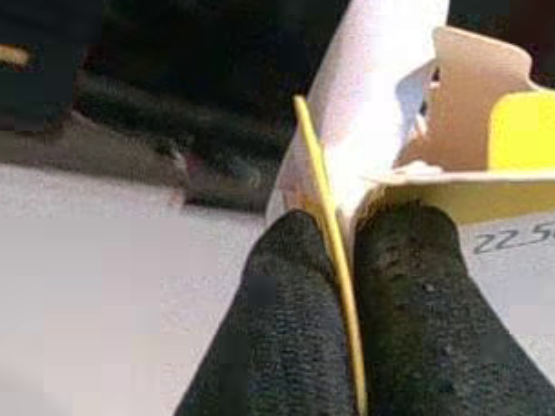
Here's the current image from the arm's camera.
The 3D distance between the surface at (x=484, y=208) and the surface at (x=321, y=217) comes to 26 mm.
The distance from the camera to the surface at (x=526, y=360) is 67 mm.
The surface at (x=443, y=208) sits 97 mm from the camera.
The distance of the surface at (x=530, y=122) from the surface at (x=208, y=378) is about 81 mm.
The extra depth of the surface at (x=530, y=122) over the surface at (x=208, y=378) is 58 mm.
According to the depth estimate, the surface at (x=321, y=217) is 88 mm from the camera.
